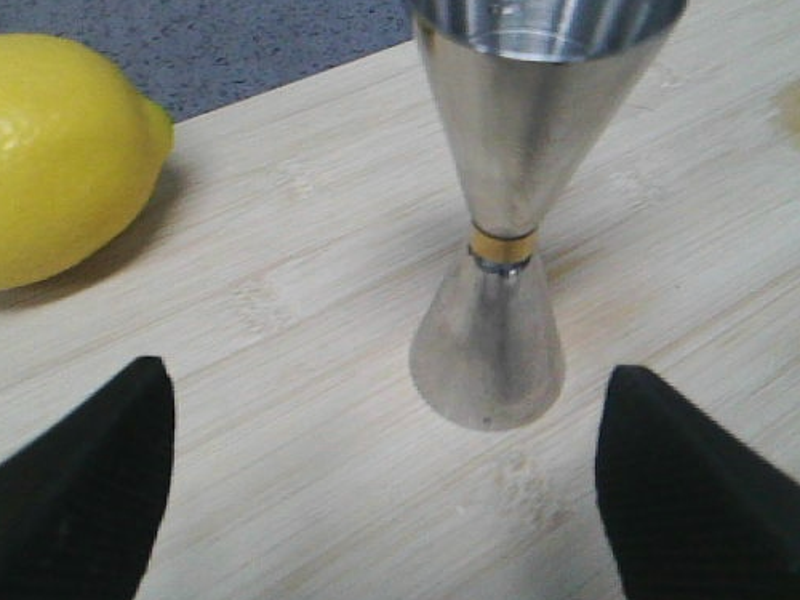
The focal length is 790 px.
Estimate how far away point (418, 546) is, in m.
0.18
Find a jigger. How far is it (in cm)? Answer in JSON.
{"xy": [543, 7], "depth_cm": 14.7}
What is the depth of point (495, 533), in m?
0.18
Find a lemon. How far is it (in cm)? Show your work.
Location: (24, 151)
Edge pixels: (26, 34), (26, 284)
Apparent size = 284 - 34 = 250 px
Physical size: about 6.6 cm
Depth = focal length * physical size / apparent size = 790 * 6.6 / 250 = 20.9 cm
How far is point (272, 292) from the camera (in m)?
0.23
